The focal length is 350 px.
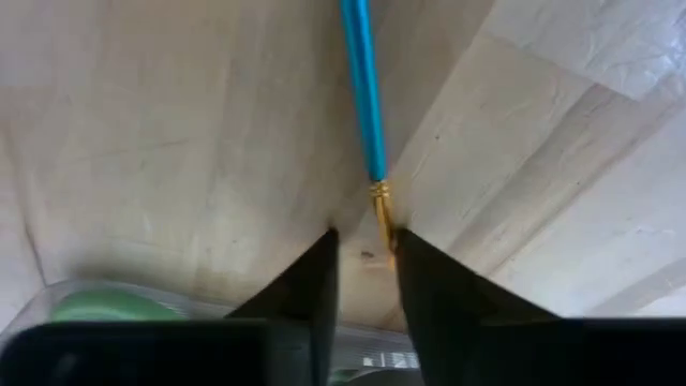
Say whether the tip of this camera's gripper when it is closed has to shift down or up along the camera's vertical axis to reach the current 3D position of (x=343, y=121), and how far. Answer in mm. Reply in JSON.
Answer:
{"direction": "up", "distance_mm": 35}

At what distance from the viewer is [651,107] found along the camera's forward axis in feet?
0.261

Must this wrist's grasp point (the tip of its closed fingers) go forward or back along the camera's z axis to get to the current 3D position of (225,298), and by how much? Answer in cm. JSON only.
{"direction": "forward", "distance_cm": 2.5}

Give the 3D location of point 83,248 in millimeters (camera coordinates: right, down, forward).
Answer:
(-86, 19, 115)

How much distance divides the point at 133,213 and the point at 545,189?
119 millimetres

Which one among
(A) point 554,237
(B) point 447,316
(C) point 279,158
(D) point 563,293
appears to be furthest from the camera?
(D) point 563,293

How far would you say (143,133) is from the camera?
0.276 ft

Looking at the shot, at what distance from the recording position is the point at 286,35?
6.9 centimetres

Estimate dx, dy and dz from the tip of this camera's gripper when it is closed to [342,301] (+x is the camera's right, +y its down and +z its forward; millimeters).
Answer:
(-10, 24, 27)

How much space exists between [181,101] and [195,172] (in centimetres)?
2.1

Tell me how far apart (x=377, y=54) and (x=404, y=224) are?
0.053 meters

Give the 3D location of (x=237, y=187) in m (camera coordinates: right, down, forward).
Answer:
(-0.029, -0.001, 0.096)

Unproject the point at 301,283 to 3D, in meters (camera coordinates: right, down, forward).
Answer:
(-0.008, 0.019, 0.071)

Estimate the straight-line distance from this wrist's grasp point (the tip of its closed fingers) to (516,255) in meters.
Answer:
0.049

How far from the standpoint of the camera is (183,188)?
0.096 metres

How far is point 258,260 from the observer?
118mm

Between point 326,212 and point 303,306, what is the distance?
0.043 m

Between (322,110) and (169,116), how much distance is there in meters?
0.036

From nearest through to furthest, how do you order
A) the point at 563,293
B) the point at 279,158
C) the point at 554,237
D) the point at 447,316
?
the point at 447,316
the point at 279,158
the point at 554,237
the point at 563,293

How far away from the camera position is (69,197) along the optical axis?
99 mm

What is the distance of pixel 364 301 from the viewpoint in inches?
5.38

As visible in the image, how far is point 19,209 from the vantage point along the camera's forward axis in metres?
0.102

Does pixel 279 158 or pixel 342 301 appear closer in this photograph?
pixel 279 158

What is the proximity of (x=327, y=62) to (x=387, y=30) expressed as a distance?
0.014 m

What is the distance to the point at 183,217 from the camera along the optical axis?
104 millimetres

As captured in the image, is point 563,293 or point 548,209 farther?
point 563,293

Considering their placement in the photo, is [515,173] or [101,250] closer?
[515,173]
